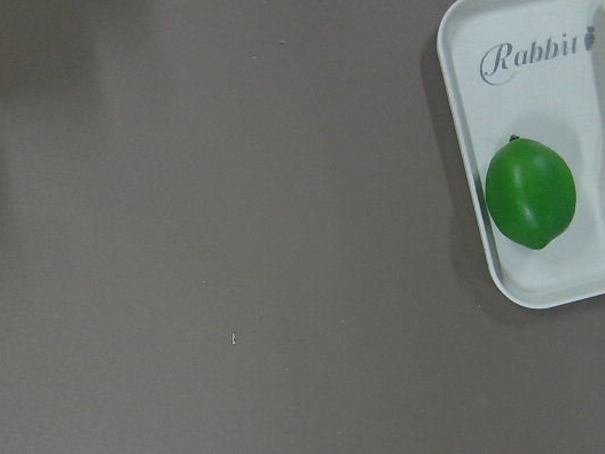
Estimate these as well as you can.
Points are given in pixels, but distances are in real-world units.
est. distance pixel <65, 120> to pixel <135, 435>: 22.0 centimetres.
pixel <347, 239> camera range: 37.0 centimetres.
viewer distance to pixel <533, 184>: 32.6 centimetres.
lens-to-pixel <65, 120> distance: 37.0 centimetres.
